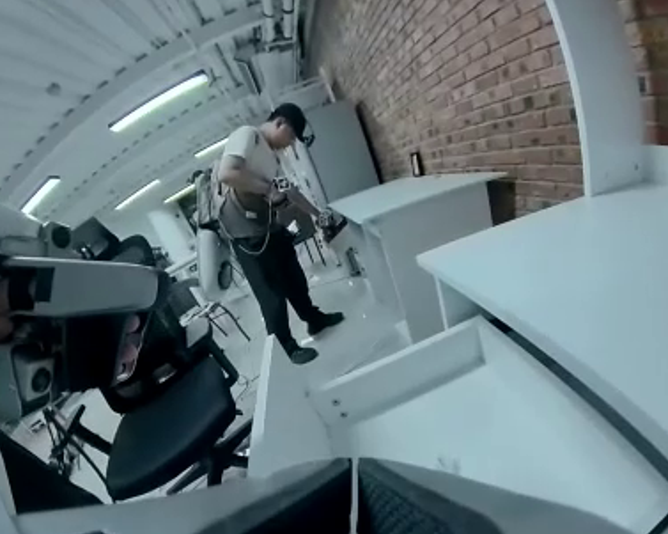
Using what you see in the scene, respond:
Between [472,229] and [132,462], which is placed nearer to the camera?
[132,462]

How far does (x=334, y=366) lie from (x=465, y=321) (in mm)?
1198

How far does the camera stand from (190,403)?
754 mm

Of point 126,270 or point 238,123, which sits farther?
point 238,123

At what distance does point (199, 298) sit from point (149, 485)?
72.46 inches

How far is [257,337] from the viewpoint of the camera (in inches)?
85.00

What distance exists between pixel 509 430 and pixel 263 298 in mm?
1505

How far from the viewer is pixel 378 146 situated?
2234 mm

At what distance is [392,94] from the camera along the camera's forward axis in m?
1.595

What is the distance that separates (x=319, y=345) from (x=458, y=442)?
148.1cm

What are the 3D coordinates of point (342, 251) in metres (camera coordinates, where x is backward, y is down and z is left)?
(-1.814, -0.109, -0.059)

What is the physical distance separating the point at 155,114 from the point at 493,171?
4.269m

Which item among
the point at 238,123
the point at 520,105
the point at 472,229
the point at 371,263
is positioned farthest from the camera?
the point at 238,123

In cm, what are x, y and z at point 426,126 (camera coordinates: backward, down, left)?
(-138.9, -78.5, -48.9)

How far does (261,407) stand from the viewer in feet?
0.751

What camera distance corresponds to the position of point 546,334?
0.156 meters

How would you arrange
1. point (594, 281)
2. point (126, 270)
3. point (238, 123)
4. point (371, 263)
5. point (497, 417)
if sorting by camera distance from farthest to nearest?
point (238, 123) > point (371, 263) > point (497, 417) > point (594, 281) > point (126, 270)

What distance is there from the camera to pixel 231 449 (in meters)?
0.873

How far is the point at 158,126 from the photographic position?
143.76 inches

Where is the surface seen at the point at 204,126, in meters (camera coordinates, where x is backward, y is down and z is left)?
(-3.884, -2.221, 1.989)

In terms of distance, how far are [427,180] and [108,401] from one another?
1.757m

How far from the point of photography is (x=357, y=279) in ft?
7.990

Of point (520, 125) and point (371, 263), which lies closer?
point (520, 125)
